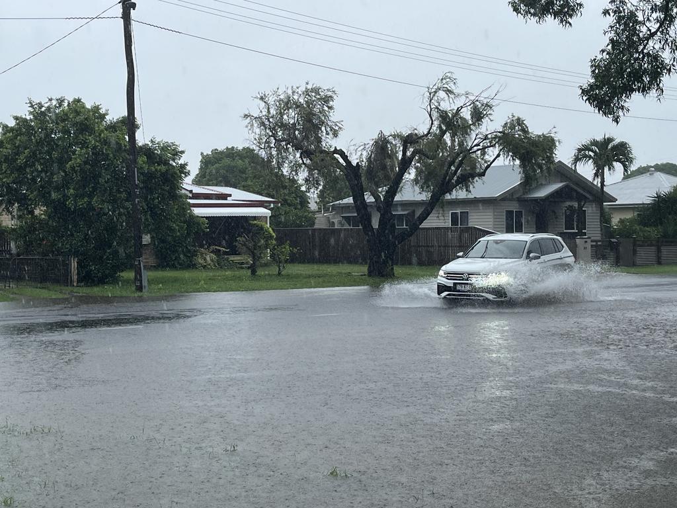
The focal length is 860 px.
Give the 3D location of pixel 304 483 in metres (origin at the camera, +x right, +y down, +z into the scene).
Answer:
(-0.23, 1.58, 5.96)

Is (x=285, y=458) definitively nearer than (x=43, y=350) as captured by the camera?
Yes

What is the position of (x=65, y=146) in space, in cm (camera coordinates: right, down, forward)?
(-838, -330, 2652)

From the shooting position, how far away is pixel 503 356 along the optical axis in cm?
1159

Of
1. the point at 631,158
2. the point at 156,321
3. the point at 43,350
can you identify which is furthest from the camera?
the point at 631,158

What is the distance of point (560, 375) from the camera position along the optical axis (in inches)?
400

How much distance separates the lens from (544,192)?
43.5 meters

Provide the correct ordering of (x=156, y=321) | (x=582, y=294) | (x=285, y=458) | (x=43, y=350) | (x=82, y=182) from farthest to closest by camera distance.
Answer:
(x=82, y=182) → (x=582, y=294) → (x=156, y=321) → (x=43, y=350) → (x=285, y=458)

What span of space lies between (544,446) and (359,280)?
21804 mm

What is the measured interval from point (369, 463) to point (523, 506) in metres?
1.34

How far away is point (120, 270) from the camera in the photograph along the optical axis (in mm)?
27484

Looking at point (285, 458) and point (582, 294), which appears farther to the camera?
point (582, 294)

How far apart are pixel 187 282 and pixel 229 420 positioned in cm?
2053

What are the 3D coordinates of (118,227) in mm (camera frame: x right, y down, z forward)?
(-6800, -828, 26703)

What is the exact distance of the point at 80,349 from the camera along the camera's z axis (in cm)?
1227

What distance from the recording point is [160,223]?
27.8 metres

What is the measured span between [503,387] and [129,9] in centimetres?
1807

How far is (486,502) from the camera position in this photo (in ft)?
18.3

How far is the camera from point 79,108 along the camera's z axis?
27031mm

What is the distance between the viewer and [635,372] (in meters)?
10.4

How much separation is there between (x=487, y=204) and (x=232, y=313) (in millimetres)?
27896

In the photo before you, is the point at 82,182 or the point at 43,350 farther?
the point at 82,182

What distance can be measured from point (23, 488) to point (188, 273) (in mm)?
28830
